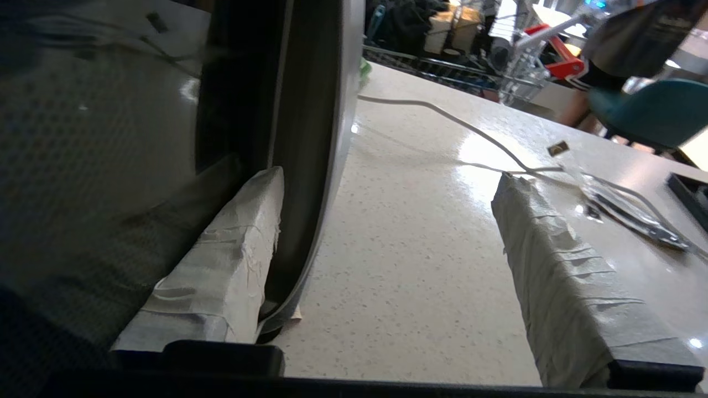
Prompt: From where the camera is, is point 460,42 the more distant one compared to point 322,110? Answer yes or no.
Response: Yes

Prompt: From point 543,151, how far is point 647,63? Use a full sentence.
Response: The estimated distance from point 647,63 to point 543,151 is 159.9 cm.

Prompt: what depth is point 307,70 at
Use a full sentence.
Response: Point 307,70 sits 11.0 cm from the camera.

